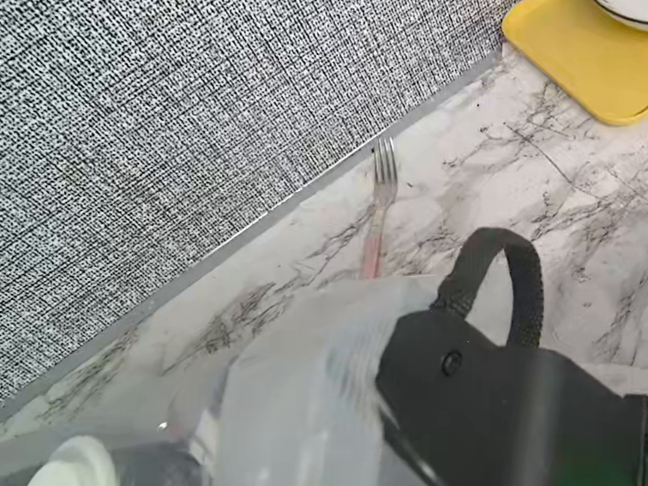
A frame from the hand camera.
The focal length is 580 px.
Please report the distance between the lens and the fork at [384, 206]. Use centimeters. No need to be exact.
56 cm.
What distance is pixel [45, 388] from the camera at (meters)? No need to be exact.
0.64 m.
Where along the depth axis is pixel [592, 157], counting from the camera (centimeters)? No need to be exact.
48 cm.
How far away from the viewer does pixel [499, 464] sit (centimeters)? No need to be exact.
11 cm.
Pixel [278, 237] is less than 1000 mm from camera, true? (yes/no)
Yes.
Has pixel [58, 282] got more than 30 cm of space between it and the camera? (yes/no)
Yes.
